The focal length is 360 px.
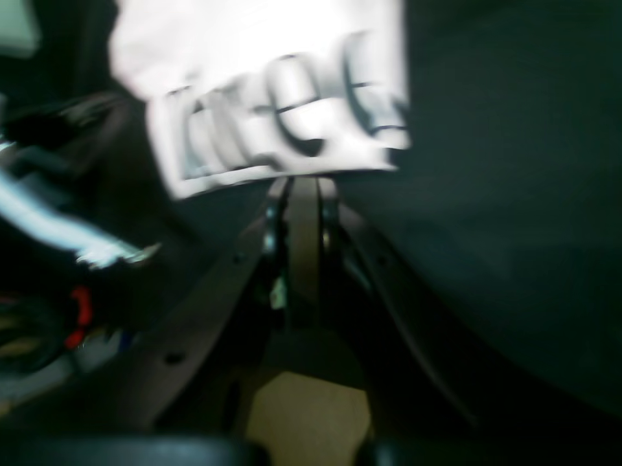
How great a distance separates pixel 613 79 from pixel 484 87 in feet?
0.167

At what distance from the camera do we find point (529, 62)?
0.164 metres

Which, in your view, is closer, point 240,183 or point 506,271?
point 506,271

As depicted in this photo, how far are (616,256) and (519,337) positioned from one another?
0.061 metres

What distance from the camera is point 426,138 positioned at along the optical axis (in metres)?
0.197

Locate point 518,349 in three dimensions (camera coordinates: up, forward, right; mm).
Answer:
(-63, 192, 113)

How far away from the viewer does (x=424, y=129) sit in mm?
197

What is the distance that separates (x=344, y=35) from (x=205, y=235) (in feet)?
0.662

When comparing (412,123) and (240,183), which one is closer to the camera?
(412,123)

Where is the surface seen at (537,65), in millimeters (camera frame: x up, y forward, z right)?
(78, 163, 105)

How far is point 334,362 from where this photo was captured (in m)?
0.270

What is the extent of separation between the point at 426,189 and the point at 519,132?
53 millimetres

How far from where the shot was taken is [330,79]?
0.221 metres

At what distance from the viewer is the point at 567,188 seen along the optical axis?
0.546 feet

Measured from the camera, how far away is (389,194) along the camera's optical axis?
21.6 centimetres

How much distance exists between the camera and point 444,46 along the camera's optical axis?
0.597 ft
